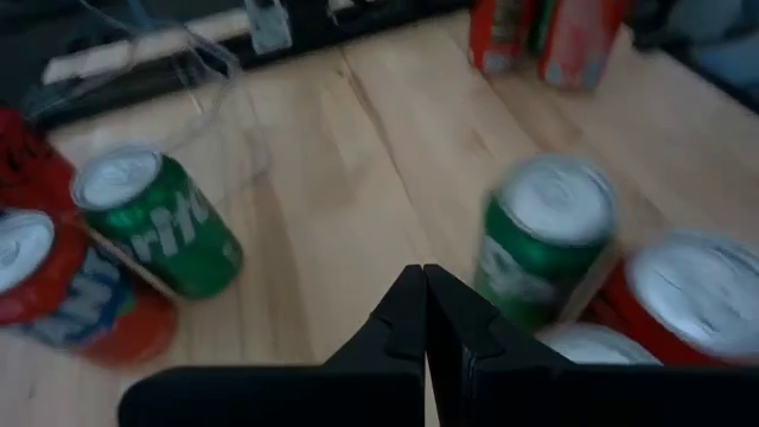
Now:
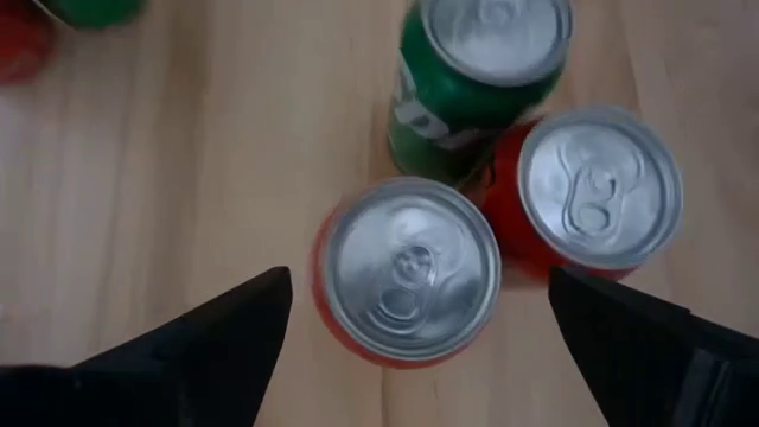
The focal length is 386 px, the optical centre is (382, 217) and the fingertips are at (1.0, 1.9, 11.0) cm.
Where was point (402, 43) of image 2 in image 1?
[489, 232]
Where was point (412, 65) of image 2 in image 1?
[506, 246]
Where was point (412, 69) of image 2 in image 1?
[507, 249]
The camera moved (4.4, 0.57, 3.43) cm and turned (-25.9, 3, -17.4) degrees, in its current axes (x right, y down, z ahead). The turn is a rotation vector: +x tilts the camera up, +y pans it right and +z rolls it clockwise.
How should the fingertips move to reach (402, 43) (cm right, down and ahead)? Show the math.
Same point in image 1: (489, 232)
Lens distortion: small
With the camera's turn undone = (489, 232) rotated by (25.9, -3, 17.4) degrees = (492, 84)
Shift in x = 492 − 402 = 90 px
Pixels from centre = 492 − 382 = 110 px
Depth = (focal length × move right − pixels from centre × move ahead) ÷ shift = (386 × 4.4 − 110 × 3.43) ÷ 90 = (1698.4 − 377.3) ÷ 90 = 1321.1 ÷ 90 = 14.7 cm
Right of the camera = (x − centre x) × depth ÷ focal length = (402 − 382) × 14.7 ÷ 386 = 0.8 cm
Down from the camera = (y − centre y) × depth ÷ focal length = (43 − 217) × 14.7 ÷ 386 = -6.6 cm
From the fingertips = (right, down, depth) − fingertips = (0.8, -6.6, 14.7) − (1.0, 1.9, 11.0) = (-0.2, -8.5, 3.7) cm
Between the fingers? no
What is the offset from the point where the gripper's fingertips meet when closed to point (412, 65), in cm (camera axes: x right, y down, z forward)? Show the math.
Same point in image 1: (506, 246)
Lens distortion: small
With the camera's turn undone = (506, 246) rotated by (25.9, -3, 17.4) degrees = (502, 104)
Shift in x = 502 − 412 = 90 px
Pixels from centre = 502 − 382 = 120 px
Depth = (focal length × move right − pixels from centre × move ahead) ÷ shift = (386 × 4.4 − 120 × 3.43) ÷ 90 = (1698.4 − 411.6) ÷ 90 = 1286.8 ÷ 90 = 14.3 cm
Right of the camera = (x − centre x) × depth ÷ focal length = (412 − 382) × 14.3 ÷ 386 = 1.1 cm
Down from the camera = (y − centre y) × depth ÷ focal length = (65 − 217) × 14.3 ÷ 386 = -5.6 cm
From the fingertips = (right, down, depth) − fingertips = (1.1, -5.6, 14.3) − (1.0, 1.9, 11.0) = (0.1, -7.5, 3.3) cm
Between the fingers? no
